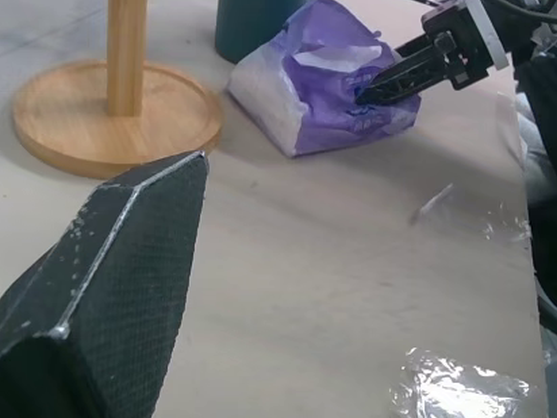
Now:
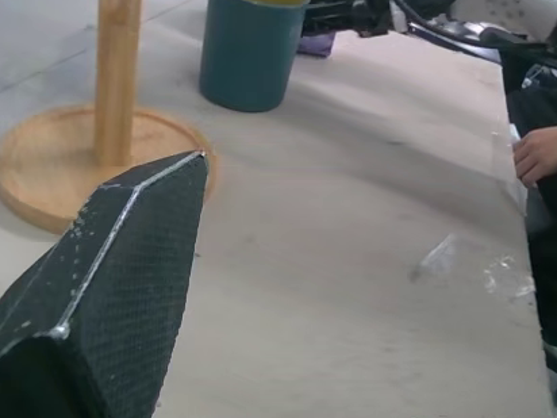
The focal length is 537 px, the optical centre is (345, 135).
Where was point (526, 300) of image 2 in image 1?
[522, 245]
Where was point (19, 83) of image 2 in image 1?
[36, 40]
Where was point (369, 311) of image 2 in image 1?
[369, 250]
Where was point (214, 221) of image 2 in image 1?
[221, 166]
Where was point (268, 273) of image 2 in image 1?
[272, 214]
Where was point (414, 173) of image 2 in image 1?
[417, 128]
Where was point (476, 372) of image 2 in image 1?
[470, 307]
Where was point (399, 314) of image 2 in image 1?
[398, 253]
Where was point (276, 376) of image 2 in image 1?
[278, 302]
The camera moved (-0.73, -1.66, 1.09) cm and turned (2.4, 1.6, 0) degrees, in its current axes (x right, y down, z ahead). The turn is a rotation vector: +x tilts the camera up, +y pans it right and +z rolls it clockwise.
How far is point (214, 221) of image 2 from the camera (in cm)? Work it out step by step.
Match in image 1: (221, 166)
Lens distortion: small
Without the rotation = (221, 166) rotated by (-2.4, -1.6, 0) degrees = (205, 189)
Shift in y = 189 − 221 = -32 px
Pixels from centre = 189 − 135 = 54 px
Depth = (focal length × move down − pixels from centre × move ahead) / shift = (537 × (-1.66) − 54 × 1.09) / (-32) = (-891.42 − 58.86) / (-32) = -950.28 / (-32) = 29.7 cm
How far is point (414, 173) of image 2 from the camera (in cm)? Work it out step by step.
Match in image 1: (417, 128)
Lens distortion: small
Without the rotation = (417, 128) rotated by (-2.4, -1.6, 0) degrees = (402, 150)
Shift in y = 150 − 173 = -23 px
Pixels from centre = 150 − 135 = 15 px
Depth = (focal length × move down − pixels from centre × move ahead) / shift = (537 × (-1.66) − 15 × 1.09) / (-23) = (-891.42 − 16.35) / (-23) = -907.77 / (-23) = 39.5 cm
